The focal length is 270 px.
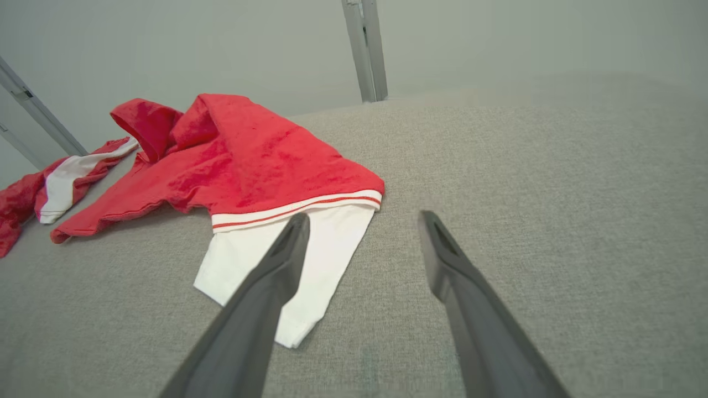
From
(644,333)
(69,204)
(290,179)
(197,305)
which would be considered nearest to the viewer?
(644,333)

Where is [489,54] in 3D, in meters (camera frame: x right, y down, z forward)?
(0.336, -0.357, 0.665)

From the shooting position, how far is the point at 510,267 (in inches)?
7.20

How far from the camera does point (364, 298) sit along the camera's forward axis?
0.188 m

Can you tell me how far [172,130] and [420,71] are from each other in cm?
59.1

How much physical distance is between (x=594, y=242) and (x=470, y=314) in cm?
18.0

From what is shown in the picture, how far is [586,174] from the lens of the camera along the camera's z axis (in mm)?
228

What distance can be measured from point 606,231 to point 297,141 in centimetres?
28.2

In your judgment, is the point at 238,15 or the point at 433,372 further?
the point at 238,15

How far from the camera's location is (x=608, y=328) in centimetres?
14.9

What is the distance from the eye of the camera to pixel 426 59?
684mm

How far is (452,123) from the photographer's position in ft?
1.070

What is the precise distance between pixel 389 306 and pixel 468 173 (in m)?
0.146

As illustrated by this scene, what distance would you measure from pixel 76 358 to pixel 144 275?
7.6cm

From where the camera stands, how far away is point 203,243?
0.838ft

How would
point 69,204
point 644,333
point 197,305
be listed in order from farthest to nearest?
point 69,204 > point 197,305 > point 644,333

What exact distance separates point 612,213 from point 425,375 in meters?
0.182

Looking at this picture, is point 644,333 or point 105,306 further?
point 105,306

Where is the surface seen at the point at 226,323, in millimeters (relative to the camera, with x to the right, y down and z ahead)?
(-30, 30, 64)

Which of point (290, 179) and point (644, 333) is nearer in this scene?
point (644, 333)

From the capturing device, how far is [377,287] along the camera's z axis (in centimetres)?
19.1

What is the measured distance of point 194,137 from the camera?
352mm

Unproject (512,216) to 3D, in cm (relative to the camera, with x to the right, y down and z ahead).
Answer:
(12.4, 1.4, 21.1)
